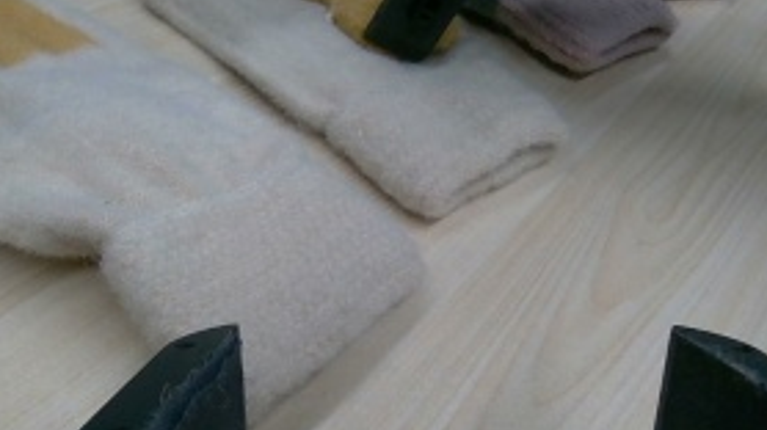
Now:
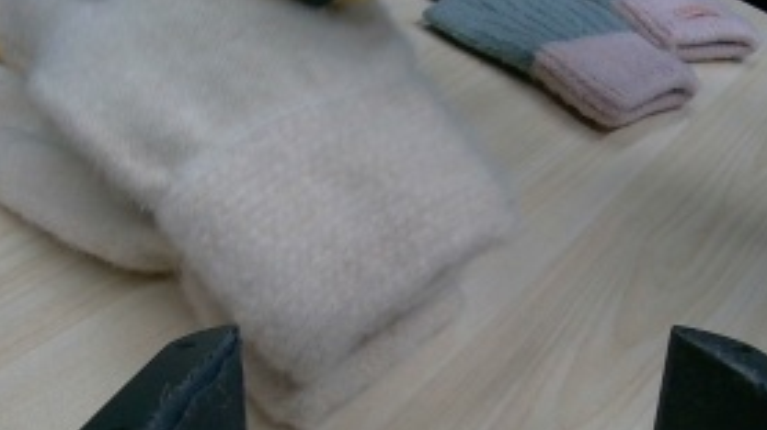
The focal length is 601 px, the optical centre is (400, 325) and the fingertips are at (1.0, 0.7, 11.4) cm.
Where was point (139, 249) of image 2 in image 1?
[51, 233]
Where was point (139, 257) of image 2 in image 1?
[54, 242]
